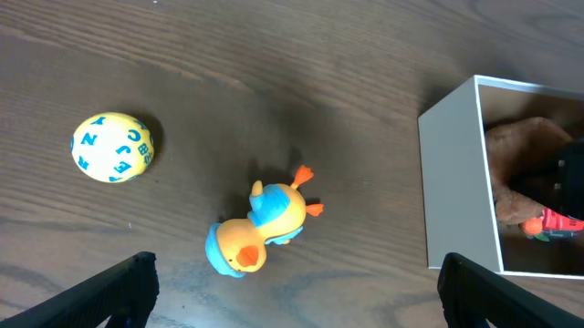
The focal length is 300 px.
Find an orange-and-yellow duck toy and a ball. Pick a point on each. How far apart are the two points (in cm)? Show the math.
Orange-and-yellow duck toy: at (238, 238), depth ≈ 25.7 cm
Ball: at (112, 148), depth ≈ 24.9 cm
Gap in the image plane ≈ 13.1 cm
Depth gap = 25.7 − 24.9 = 0.8 cm
Total distance = √(gap in the image plane² + depth gap²) = √(13.1² + 0.8²) = 13.1 cm
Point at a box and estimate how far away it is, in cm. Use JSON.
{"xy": [491, 100], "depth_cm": 32.4}
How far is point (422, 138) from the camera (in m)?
0.370
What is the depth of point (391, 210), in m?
0.343
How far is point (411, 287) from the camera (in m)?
0.321
